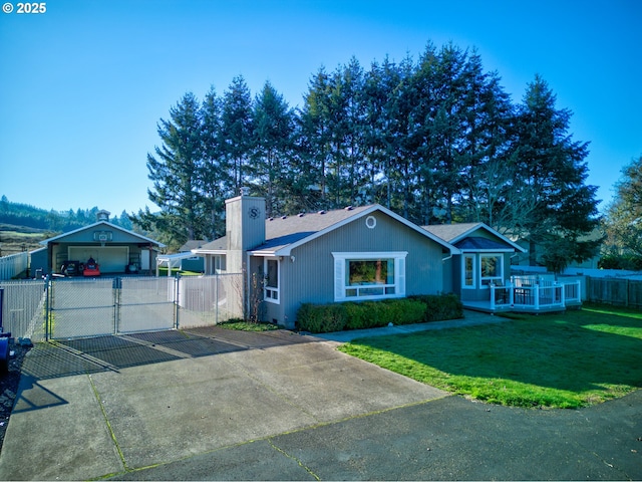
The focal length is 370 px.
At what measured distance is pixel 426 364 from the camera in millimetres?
8227

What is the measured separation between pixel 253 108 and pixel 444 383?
35.4m

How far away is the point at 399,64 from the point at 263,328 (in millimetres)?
28880

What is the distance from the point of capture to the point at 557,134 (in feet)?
98.5

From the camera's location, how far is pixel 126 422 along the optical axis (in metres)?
5.29

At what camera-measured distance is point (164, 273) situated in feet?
118

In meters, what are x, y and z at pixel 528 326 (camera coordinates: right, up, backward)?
(7.07, -2.93, -12.77)

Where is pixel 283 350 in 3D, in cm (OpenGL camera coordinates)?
(-92, -270, -920)

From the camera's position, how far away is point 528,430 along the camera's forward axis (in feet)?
16.7

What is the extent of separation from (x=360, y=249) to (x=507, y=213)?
1787 cm

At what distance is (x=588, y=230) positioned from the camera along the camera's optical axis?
28469 mm

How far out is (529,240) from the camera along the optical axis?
28125 millimetres

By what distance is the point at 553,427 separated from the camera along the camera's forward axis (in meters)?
5.19

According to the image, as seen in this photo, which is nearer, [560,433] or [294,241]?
[560,433]

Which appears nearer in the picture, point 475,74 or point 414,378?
point 414,378

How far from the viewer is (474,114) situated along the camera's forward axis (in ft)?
98.9

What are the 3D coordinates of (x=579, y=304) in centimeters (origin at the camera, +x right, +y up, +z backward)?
(1145, -282, -1659)

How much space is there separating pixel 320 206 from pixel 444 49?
16458 millimetres

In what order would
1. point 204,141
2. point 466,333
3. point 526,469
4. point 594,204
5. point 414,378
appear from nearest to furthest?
point 526,469 → point 414,378 → point 466,333 → point 594,204 → point 204,141

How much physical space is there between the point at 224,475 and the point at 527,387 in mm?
5543

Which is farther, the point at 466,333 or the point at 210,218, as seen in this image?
the point at 210,218

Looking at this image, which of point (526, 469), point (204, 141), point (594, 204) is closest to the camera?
point (526, 469)

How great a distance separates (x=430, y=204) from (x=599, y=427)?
2701 cm
